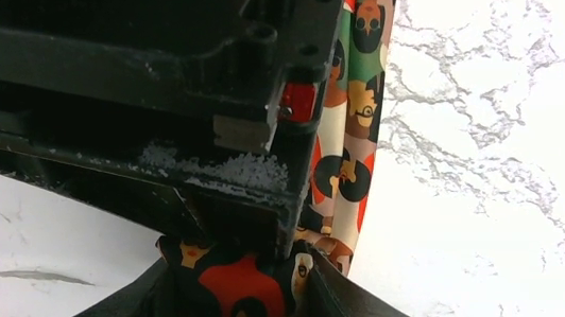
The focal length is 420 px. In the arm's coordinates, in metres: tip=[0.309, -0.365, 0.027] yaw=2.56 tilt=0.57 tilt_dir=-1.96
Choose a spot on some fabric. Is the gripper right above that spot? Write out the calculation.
Fabric: at (243, 304)
Going straight down, the gripper lands at: (241, 251)
Gap right in the image ≈ 0.006 m
Gap up in the image ≈ 0.002 m
Image right, in the arm's axes = (cos(yaw), sin(yaw)) = (cos(2.56), sin(2.56)) = (-0.836, 0.549)
Image up, in the arm's axes = (-sin(yaw), cos(yaw)) = (-0.549, -0.836)
Move = gap right × image right + gap up × image up = 0.006 × (-0.836, 0.549) + 0.002 × (-0.549, -0.836) = (-0.006, 0.002) m
Goal = tip + move = (0.309, -0.365) + (-0.006, 0.002) = (0.303, -0.363) m
Distance to move = √((-0.006)² + 0.002²) = 0.006 m
Lined up (within 0.02 m)? 0.006 < 0.02, so yes
